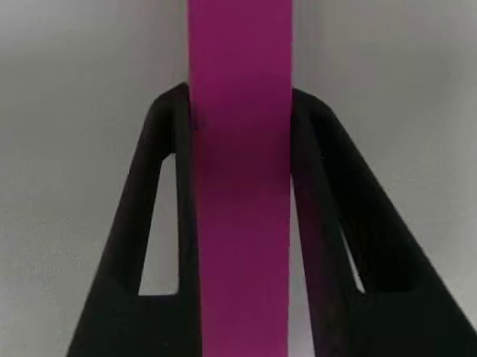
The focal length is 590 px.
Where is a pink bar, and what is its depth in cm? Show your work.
Position in the image: (239, 83)
Edges: (190, 101), (290, 101)
Span in pixels = 290 − 190 = 100 px
Physical span ≈ 1.9 cm
Distance from the camera = focal length × physical span ÷ span in pixels = 590 × 1.9 ÷ 100 = 11.2 cm
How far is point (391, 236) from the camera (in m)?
0.088
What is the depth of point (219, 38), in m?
0.108
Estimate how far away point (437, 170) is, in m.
0.132
